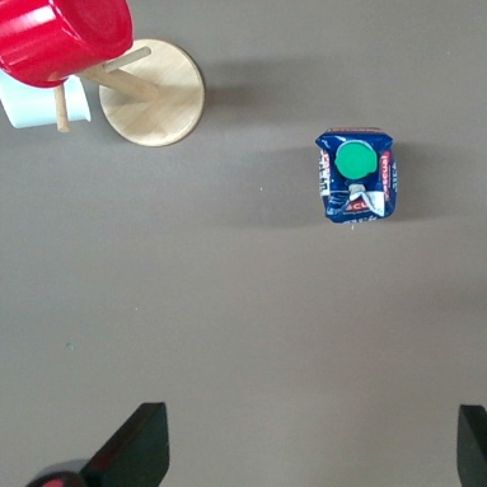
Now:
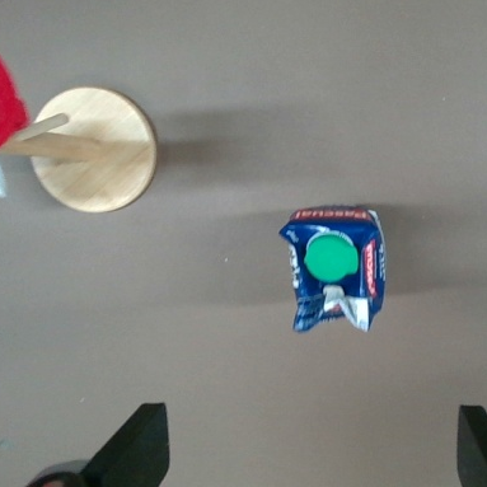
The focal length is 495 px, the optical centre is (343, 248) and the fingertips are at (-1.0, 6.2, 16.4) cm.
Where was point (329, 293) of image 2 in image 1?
[353, 188]
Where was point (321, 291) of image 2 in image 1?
[347, 188]
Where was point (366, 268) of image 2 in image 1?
[382, 176]
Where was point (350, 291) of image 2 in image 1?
[370, 187]
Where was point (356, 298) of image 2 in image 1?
[375, 191]
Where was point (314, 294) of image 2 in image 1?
[342, 189]
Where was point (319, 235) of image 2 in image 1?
[347, 143]
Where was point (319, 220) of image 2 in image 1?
[347, 133]
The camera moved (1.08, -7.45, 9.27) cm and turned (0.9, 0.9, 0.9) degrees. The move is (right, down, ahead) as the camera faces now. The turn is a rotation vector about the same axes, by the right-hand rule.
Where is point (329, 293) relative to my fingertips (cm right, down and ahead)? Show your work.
Same point in image 1: (353, 188)
Lens distortion: small
Without the rotation = (353, 188) rotated by (-0.9, -0.9, -0.9) degrees = (344, 196)
Disparity in y = 196 − 293 = -97 px
Pixels from centre = 196 − 248 = -52 px
Depth = (focal length × move down − pixels from centre × move ahead) / disparity = (495 × (-7.45) − (-52) × 9.27) / (-97) = (-3687.75 − (-482.04)) / (-97) = -3205.71 / (-97) = 33.0 cm
Right of the camera = (x − centre x) × depth / focal length = (329 − 343) × 33.0 / 495 = -0.9 cm
Down from the camera = (y − centre y) × depth / focal length = (293 − 248) × 33.0 / 495 = 3.0 cm
From the fingertips = (right, down, depth) − fingertips = (-0.9, 3.0, 33.0) − (-1.0, 6.2, 16.4) = (0.1, -3.2, 16.6) cm
If I closed now, would that point be between the fingertips? no
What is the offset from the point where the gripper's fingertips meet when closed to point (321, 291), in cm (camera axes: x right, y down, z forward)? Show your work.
Same point in image 1: (347, 188)
Lens distortion: small
Without the rotation = (347, 188) rotated by (-0.9, -0.9, -0.9) degrees = (338, 196)
Disparity in y = 196 − 291 = -95 px
Pixels from centre = 196 − 248 = -52 px
Depth = (focal length × move down − pixels from centre × move ahead) / disparity = (495 × (-7.45) − (-52) × 9.27) / (-95) = (-3687.75 − (-482.04)) / (-95) = -3205.71 / (-95) = 33.7 cm
Right of the camera = (x − centre x) × depth / focal length = (321 − 343) × 33.7 / 495 = -1.5 cm
Down from the camera = (y − centre y) × depth / focal length = (291 − 248) × 33.7 / 495 = 2.9 cm
From the fingertips = (right, down, depth) − fingertips = (-1.5, 2.9, 33.7) − (-1.0, 6.2, 16.4) = (-0.5, -3.3, 17.3) cm
If I closed now, would that point be between the fingertips? no
